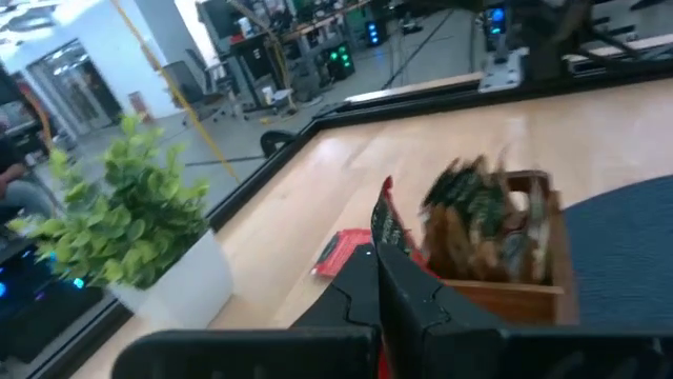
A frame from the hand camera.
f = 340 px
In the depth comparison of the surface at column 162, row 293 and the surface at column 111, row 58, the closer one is the surface at column 162, row 293.
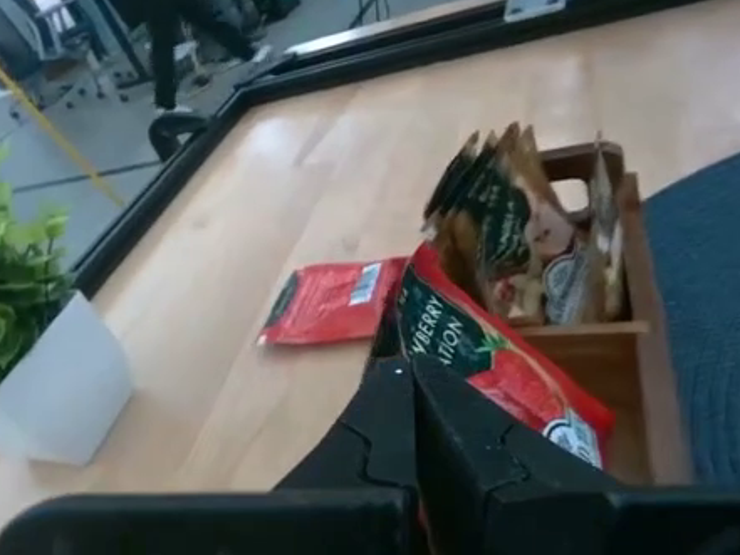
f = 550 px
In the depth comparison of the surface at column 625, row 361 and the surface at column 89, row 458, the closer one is the surface at column 625, row 361.
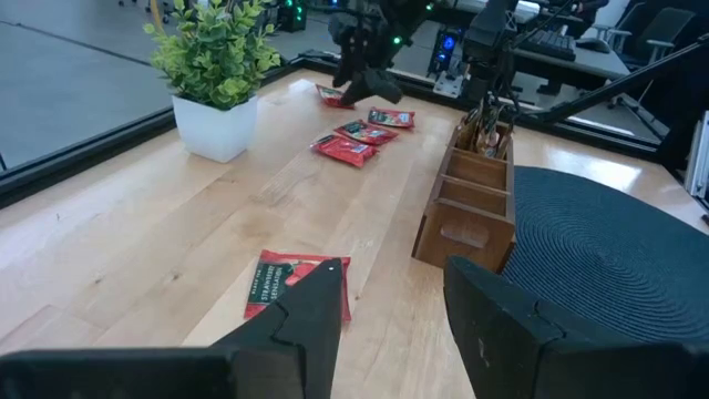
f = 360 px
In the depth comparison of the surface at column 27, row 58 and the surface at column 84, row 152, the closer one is the surface at column 84, row 152.
